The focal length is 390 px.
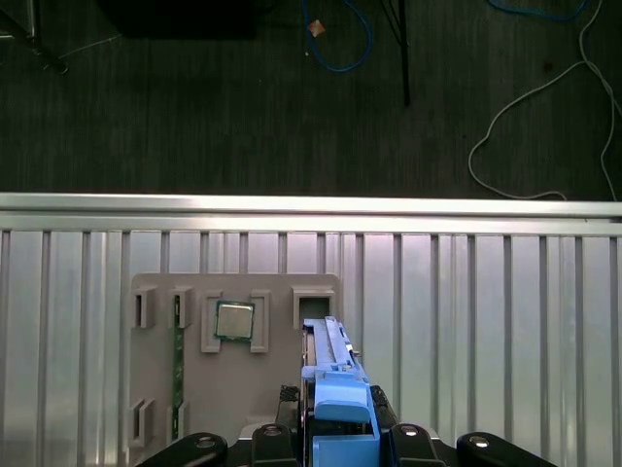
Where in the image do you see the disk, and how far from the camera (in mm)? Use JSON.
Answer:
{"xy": [330, 365], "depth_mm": 158}

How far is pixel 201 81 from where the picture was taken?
4.033 feet

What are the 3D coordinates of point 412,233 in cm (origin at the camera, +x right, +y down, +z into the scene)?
(10.6, -0.4, 40.4)

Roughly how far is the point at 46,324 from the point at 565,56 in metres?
1.624

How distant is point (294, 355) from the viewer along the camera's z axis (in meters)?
0.382

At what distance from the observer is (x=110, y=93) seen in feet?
3.985

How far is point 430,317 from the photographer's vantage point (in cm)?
40.0

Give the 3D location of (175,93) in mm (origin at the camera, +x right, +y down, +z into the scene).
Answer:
(-436, -462, 1224)

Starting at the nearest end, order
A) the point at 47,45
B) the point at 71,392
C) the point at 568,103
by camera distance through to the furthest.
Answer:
1. the point at 71,392
2. the point at 47,45
3. the point at 568,103

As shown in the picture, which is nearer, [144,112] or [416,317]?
[416,317]

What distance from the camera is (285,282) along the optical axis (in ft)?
1.262

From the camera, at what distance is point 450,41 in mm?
1279

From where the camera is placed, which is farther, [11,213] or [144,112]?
[144,112]

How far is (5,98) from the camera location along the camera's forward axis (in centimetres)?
119.7

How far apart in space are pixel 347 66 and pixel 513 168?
25.46 inches

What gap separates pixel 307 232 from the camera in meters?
0.398

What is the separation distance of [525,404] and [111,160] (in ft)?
4.108

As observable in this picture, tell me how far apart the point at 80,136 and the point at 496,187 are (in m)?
1.354
